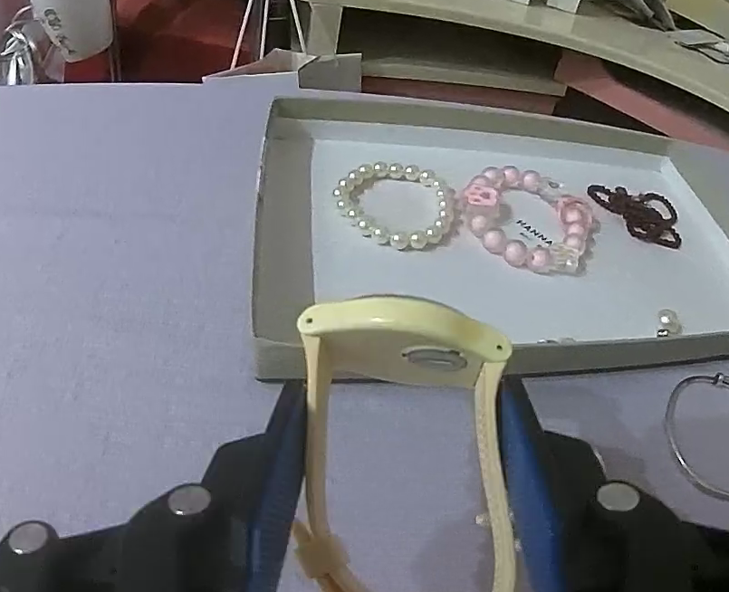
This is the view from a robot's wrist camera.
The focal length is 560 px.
What's the as-the-crow-flies distance from pixel x=327, y=271 to pixel x=415, y=245, in cm? Leave out the unit. Answer: 4.8
Could you estimate how far pixel x=209, y=117 is from the camera, in cm? Leave out the unit. Answer: 35.5
I need to know: is pixel x=52, y=445 over 8 cm from the camera? (Y/N) Answer: Y
distance camera pixel x=415, y=245
[cm] Leave out the unit. Answer: 28.2
Give me the depth of pixel x=701, y=468. [cm] Leave out the unit. Answer: 20.9
Does pixel x=327, y=271 lie farther from the camera than pixel x=584, y=467? (Y/N) Answer: Y
What's the z-distance of pixel x=41, y=413 from the camera, in cm? Leave out the unit. Answer: 19.4
